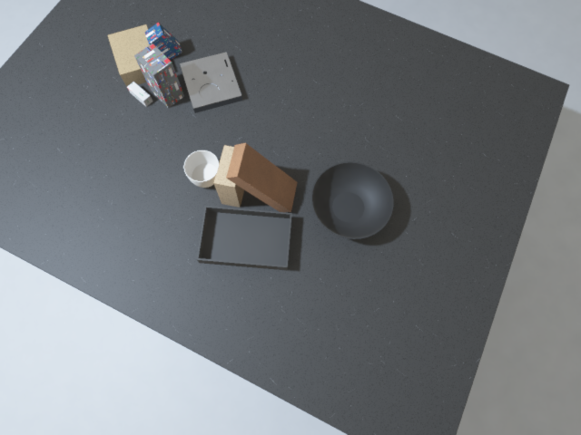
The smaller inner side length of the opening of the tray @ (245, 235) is 125 millimeters.
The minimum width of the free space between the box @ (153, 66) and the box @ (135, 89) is 17 millimeters.
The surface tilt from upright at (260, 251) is 90 degrees.
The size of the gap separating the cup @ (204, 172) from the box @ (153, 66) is 186 millimeters.
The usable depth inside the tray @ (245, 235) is 33 millimeters.
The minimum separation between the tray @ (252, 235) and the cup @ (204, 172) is 52 millimeters.
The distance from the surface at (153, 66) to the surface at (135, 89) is 138 millimeters.
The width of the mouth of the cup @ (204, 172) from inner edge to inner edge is 81 millimeters.
